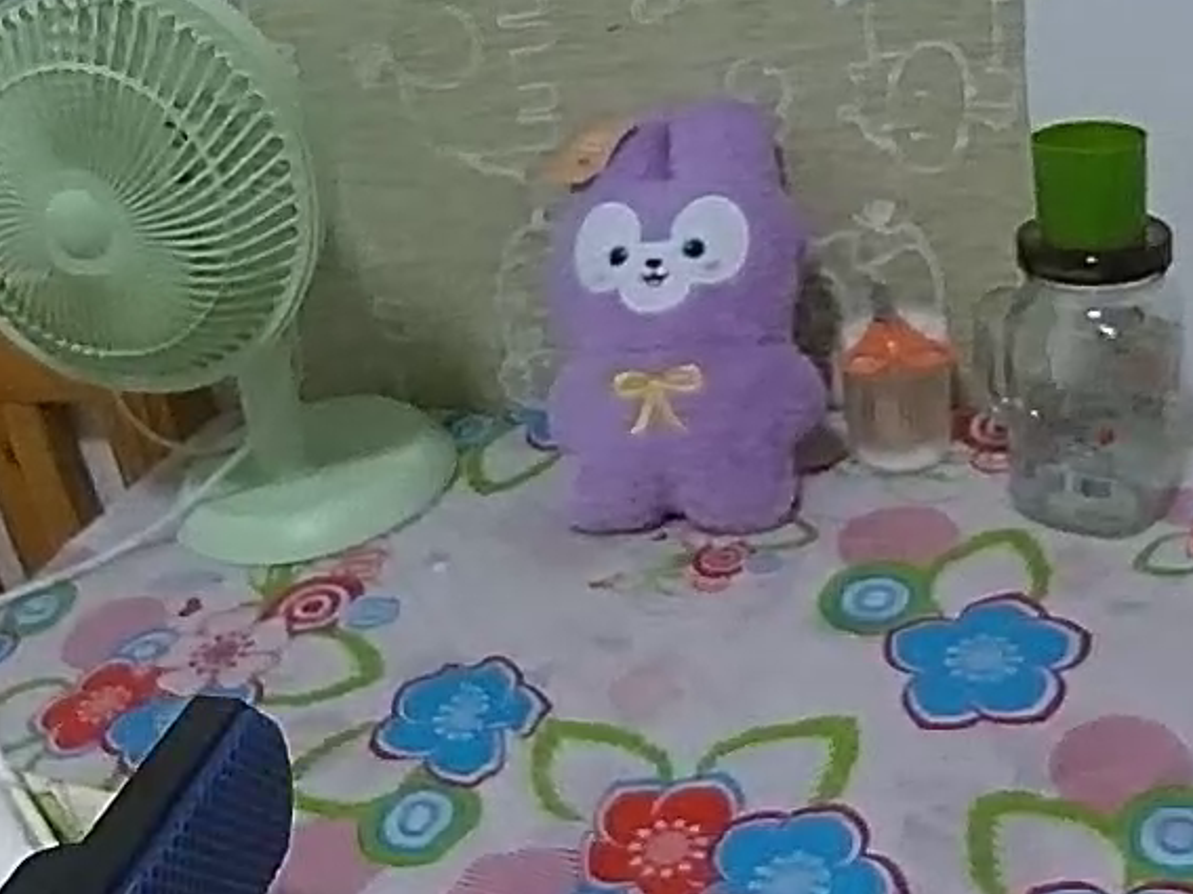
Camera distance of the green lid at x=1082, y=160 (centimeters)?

54.4

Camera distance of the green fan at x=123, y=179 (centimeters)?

52.7

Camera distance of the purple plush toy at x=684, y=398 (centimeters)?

62.6

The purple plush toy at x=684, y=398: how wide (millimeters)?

122

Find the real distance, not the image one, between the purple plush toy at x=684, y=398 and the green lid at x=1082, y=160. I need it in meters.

0.221

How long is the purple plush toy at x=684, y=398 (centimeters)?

22.0

